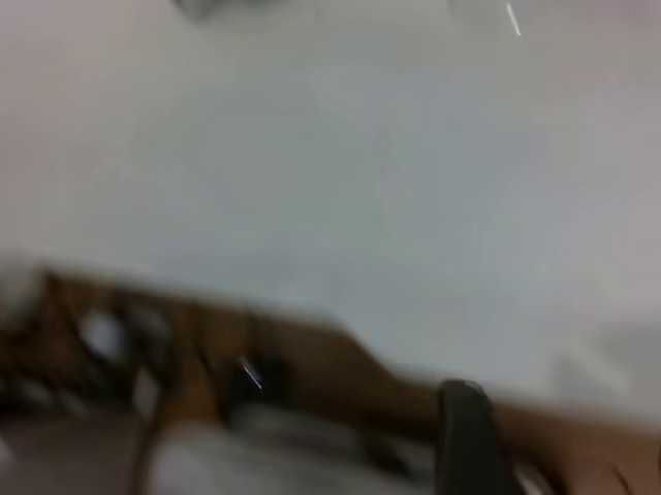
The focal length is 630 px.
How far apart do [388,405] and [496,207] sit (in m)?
0.157

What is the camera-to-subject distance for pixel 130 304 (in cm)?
54.1

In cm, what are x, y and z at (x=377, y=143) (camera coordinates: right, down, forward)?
(3.8, -8.0, 45.7)

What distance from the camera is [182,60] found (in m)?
0.532

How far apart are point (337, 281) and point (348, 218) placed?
0.154ft

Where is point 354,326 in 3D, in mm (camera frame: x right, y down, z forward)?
(21, 52, 449)

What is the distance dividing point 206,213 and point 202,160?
4.5 centimetres

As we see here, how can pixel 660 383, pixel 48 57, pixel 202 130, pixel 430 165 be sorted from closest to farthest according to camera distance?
pixel 660 383 < pixel 430 165 < pixel 202 130 < pixel 48 57

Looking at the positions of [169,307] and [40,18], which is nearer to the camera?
[169,307]

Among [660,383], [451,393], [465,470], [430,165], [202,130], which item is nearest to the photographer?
[465,470]

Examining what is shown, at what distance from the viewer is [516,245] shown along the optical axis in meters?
0.414

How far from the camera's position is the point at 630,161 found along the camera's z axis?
39.4 centimetres

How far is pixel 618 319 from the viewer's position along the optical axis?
38.8 centimetres

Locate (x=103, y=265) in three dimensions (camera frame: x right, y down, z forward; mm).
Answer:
(-187, 10, 535)

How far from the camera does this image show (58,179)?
0.565m

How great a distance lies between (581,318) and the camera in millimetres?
396

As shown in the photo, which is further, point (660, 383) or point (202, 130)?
point (202, 130)

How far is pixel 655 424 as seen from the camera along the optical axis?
1.233 ft

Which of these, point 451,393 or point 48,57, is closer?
point 451,393

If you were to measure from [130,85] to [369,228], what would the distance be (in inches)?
10.11

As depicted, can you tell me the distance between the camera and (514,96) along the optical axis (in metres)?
0.425

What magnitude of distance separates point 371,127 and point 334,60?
6.3 centimetres

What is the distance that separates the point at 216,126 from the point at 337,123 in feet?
0.345
